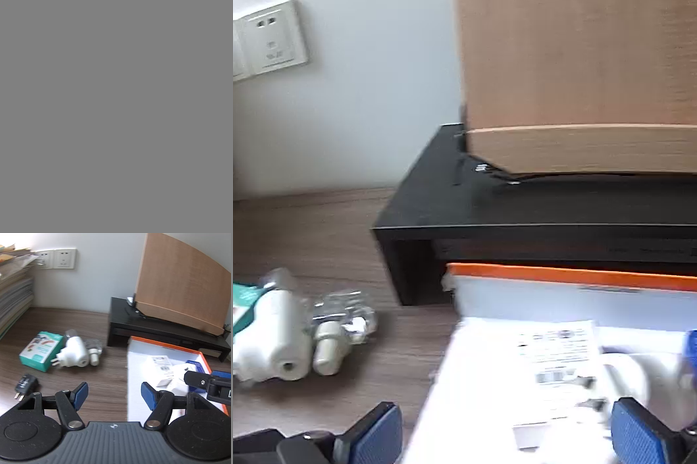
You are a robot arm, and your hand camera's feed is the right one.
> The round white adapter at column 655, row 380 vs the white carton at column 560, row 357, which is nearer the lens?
round white adapter
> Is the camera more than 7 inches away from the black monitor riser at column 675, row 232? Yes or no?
Yes.
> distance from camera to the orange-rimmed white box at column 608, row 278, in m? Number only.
0.314
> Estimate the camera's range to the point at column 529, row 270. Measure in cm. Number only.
33.1
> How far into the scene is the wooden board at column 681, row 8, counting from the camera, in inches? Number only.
12.1
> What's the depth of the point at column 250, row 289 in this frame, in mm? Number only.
409
